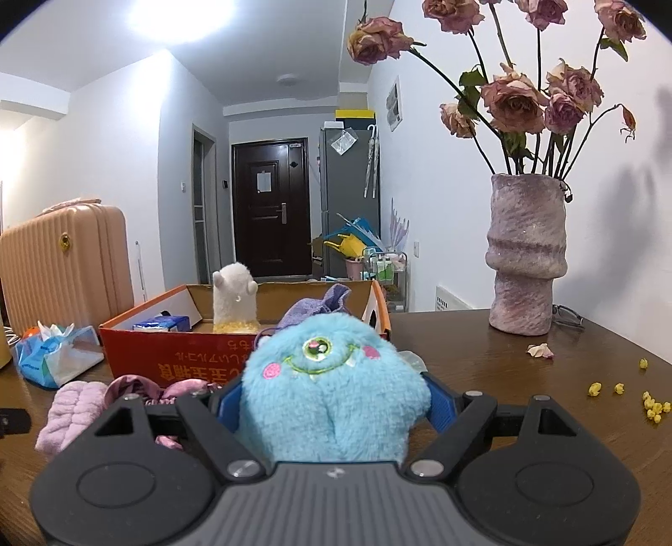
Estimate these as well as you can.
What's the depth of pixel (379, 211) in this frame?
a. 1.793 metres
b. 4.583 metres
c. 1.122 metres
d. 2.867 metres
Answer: d
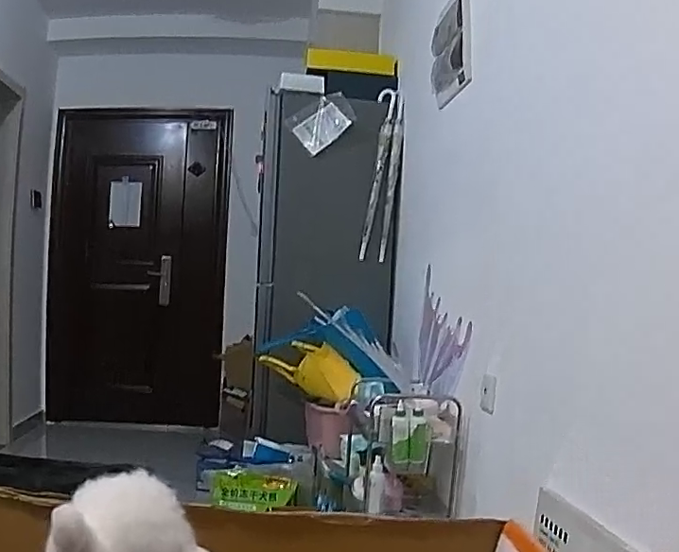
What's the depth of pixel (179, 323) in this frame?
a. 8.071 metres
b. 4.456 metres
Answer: b
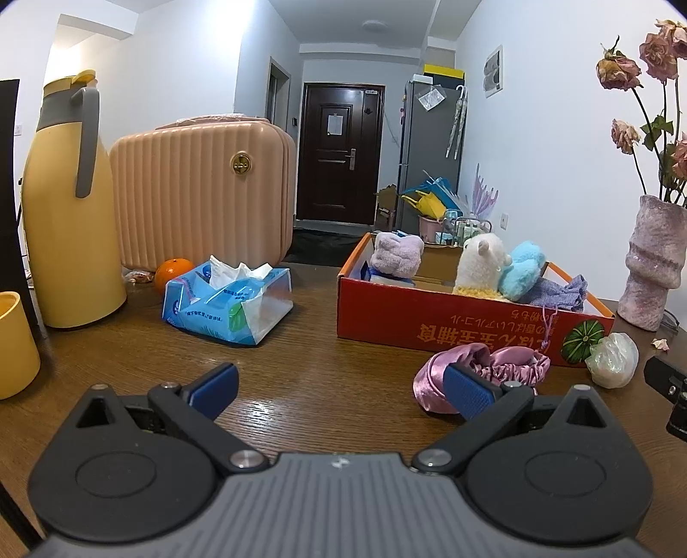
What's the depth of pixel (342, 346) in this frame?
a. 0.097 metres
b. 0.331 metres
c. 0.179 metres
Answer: b
